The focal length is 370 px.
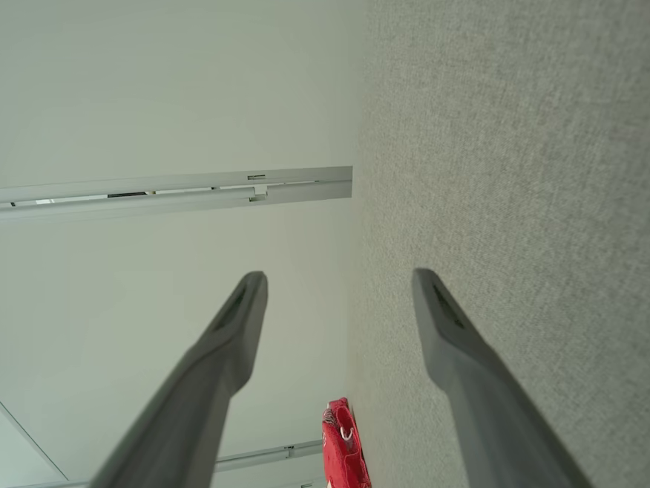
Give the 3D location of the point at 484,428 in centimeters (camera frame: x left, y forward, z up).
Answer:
(-2.9, 6.5, -3.4)

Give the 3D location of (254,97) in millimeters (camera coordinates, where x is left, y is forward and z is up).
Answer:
(126, 659, 261)

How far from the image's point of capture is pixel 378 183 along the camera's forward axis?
329mm

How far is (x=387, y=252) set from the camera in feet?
1.035

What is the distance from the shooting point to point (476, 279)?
7.22 inches

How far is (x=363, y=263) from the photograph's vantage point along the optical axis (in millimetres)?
414

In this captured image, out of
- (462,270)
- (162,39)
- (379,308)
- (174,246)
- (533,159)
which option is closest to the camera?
(533,159)

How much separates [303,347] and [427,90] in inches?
35.85

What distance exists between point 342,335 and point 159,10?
0.834 metres

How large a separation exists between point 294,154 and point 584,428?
663 millimetres

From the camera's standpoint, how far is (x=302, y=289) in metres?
0.919

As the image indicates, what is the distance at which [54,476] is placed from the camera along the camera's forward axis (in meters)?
1.164

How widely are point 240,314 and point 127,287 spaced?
0.858m

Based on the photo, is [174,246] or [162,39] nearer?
[162,39]

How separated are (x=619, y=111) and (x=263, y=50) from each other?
618 millimetres

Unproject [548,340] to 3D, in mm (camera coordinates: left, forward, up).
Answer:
(-89, 143, -38)

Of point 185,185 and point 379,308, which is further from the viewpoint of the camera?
point 185,185

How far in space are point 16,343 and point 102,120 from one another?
0.619 m

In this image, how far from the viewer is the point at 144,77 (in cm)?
61.5

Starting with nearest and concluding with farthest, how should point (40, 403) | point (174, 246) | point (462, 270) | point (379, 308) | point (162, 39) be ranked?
point (462, 270) → point (379, 308) → point (162, 39) → point (174, 246) → point (40, 403)

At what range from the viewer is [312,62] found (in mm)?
641

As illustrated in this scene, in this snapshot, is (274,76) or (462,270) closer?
(462,270)

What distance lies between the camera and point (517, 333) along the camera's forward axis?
0.520 feet
